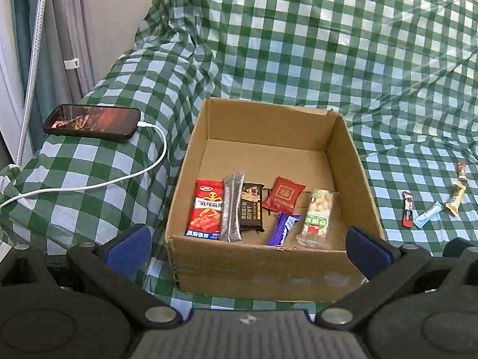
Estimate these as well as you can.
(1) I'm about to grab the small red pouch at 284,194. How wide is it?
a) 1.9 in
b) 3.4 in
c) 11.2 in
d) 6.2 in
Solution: a
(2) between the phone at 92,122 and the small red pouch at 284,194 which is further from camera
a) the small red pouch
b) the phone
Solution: a
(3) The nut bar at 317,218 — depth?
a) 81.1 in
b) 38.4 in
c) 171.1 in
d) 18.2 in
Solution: d
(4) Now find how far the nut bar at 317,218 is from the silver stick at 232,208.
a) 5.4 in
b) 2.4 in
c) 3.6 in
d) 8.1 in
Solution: a
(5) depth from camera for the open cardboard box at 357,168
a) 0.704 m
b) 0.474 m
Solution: b
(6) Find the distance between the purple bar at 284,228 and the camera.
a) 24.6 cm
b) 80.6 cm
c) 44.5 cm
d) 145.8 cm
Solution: c
